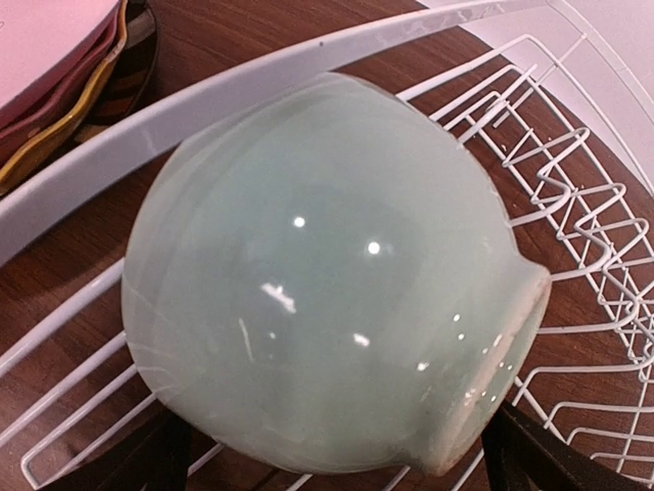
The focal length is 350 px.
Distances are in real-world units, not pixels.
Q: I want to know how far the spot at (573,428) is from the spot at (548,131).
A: 27.1 cm
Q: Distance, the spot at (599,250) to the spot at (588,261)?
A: 3.0 cm
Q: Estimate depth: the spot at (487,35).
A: 32.7 cm
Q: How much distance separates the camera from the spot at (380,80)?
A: 23.1 cm
